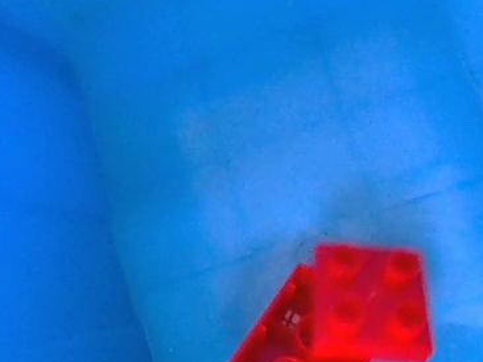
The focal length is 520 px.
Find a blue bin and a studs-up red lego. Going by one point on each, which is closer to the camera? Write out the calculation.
Blue bin: pixel (145, 98), depth ≈ 17.4 cm
Studs-up red lego: pixel (372, 316), depth ≈ 12.9 cm
Compare the depths: 12.9 < 17.4
Answer: studs-up red lego
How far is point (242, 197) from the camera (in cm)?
16.6
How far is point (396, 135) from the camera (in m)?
0.160
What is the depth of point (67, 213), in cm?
14.9
